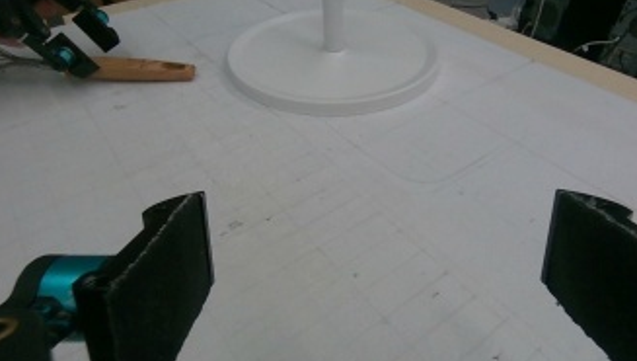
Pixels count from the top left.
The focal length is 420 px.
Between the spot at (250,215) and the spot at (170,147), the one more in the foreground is the spot at (250,215).
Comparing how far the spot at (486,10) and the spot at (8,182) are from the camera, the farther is the spot at (486,10).
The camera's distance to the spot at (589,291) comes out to 0.086 m.
